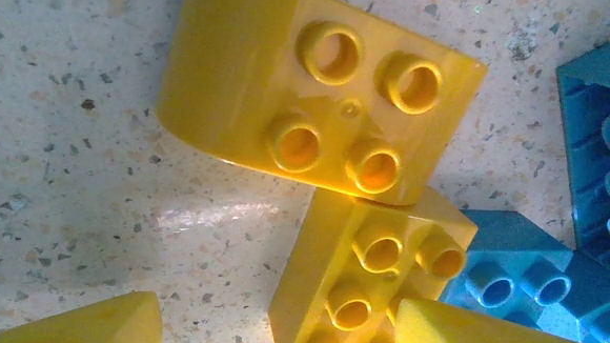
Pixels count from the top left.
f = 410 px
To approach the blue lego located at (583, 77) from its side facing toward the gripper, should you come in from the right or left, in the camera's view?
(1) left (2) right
1
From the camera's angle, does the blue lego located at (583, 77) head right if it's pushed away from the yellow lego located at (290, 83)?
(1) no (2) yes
2
